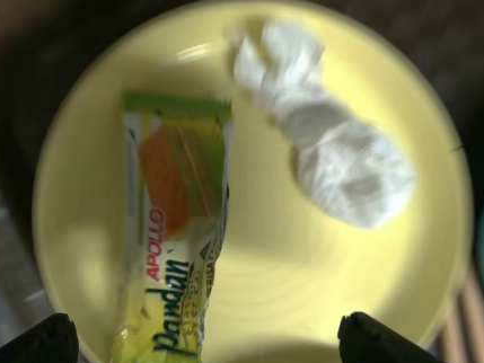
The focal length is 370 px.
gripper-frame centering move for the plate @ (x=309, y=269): right by 5.0 cm; down by 3.3 cm
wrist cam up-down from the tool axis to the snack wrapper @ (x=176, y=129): up by 2.8 cm
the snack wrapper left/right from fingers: left by 1.3 cm
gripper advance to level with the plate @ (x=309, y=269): 7.2 cm
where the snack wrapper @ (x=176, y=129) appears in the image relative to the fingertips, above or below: above
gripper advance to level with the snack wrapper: 9.7 cm
